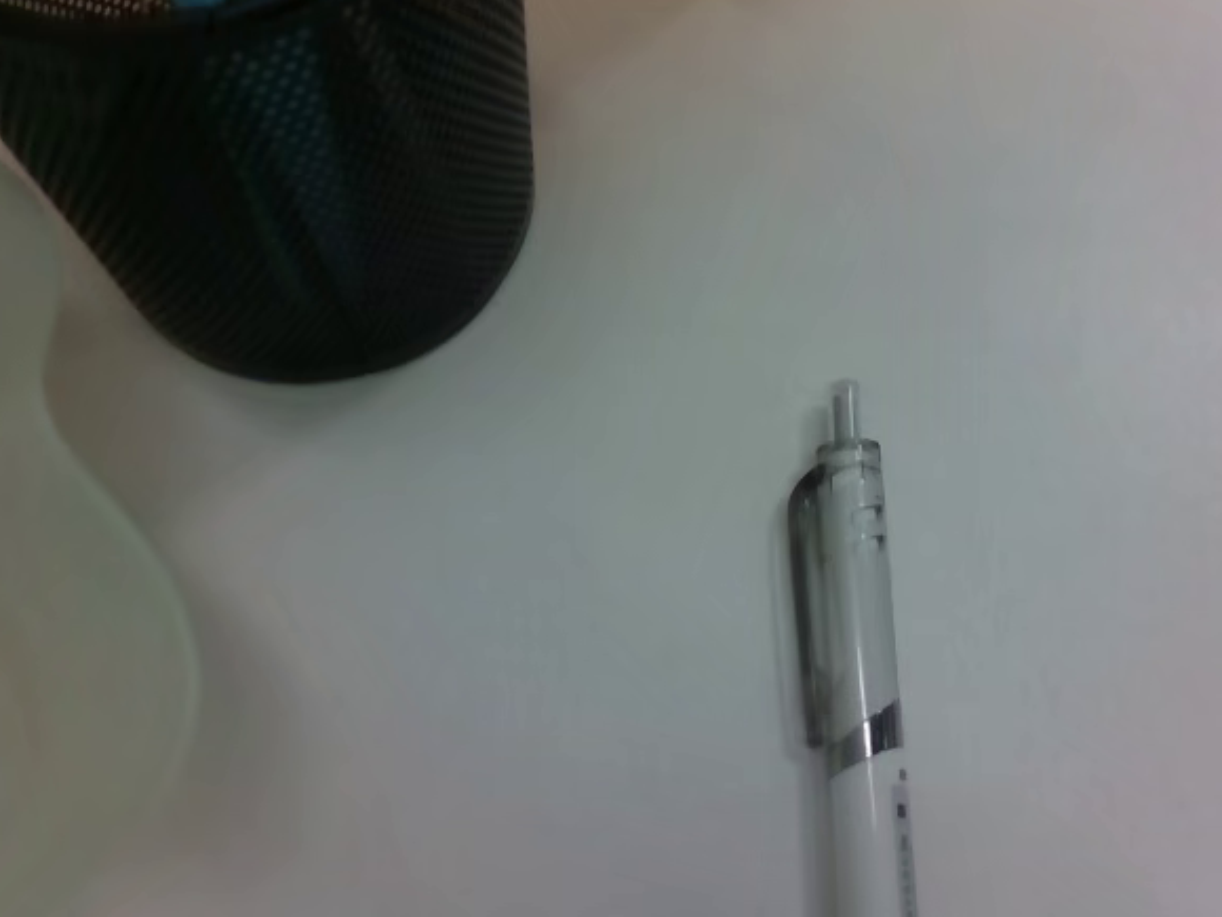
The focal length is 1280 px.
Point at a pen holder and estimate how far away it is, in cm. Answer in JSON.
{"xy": [293, 163], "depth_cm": 16.5}
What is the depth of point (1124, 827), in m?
0.204
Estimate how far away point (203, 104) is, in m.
0.148
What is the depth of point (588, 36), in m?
0.253
